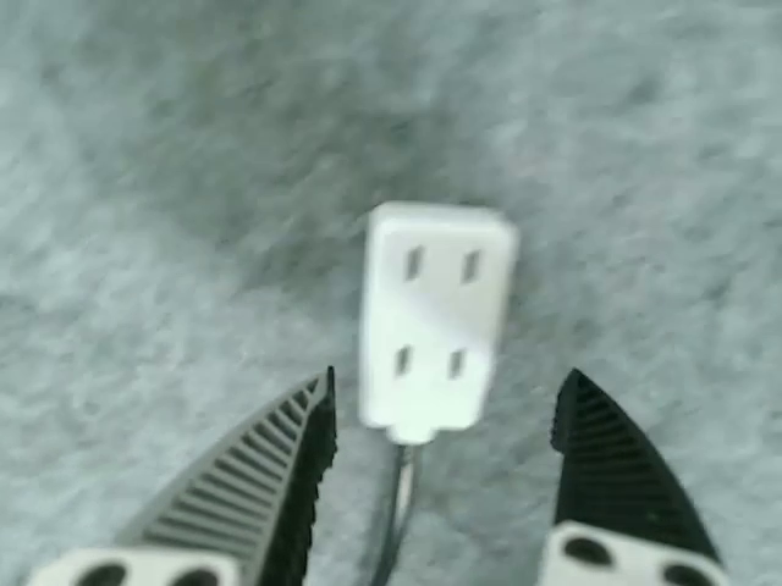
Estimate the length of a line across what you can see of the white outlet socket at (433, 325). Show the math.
True size ≈ 6.0 cm
Opposite edges: (423, 444), (445, 206)
Size in pixels = √((445 - 423)² + (444 - 206)²) = 239 px
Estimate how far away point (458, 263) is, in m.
0.119
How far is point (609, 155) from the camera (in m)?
0.128
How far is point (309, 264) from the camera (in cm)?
13.8
